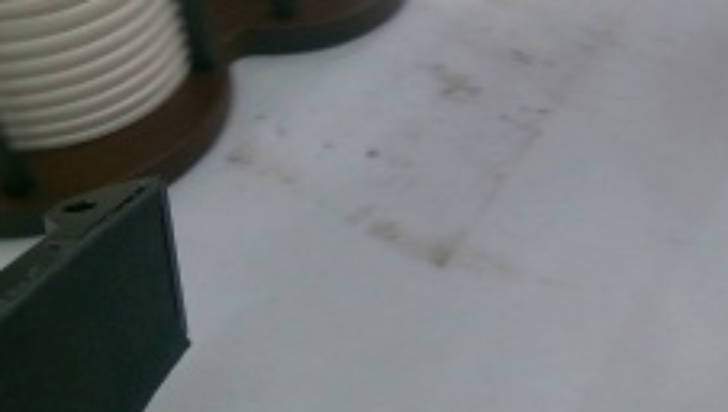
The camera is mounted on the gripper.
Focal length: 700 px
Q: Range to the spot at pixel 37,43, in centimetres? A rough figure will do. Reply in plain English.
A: Seen from the camera, the spot at pixel 37,43 lies at a depth of 18 centimeters.
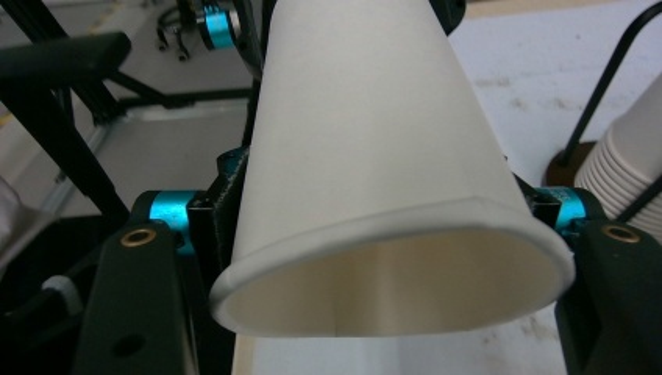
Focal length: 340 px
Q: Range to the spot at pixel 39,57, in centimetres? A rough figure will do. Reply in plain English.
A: Seen from the camera, the spot at pixel 39,57 lies at a depth of 40 centimeters.
